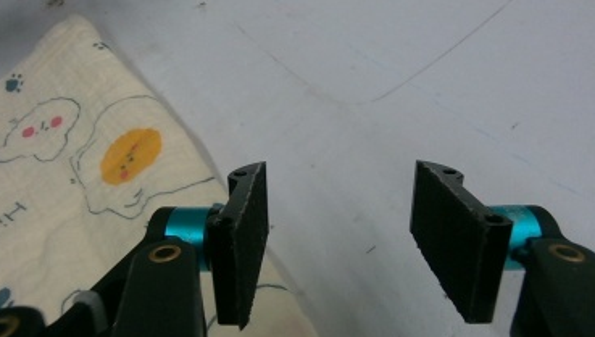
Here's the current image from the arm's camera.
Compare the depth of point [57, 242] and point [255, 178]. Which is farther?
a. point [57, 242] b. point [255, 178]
a
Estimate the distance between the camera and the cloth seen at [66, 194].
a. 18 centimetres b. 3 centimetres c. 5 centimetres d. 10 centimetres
a
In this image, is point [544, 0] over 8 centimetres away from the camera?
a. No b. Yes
b
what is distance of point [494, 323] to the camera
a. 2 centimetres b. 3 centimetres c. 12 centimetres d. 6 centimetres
c
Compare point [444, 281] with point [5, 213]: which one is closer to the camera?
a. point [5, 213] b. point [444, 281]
b
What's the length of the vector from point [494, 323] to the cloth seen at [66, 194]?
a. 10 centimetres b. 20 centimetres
b
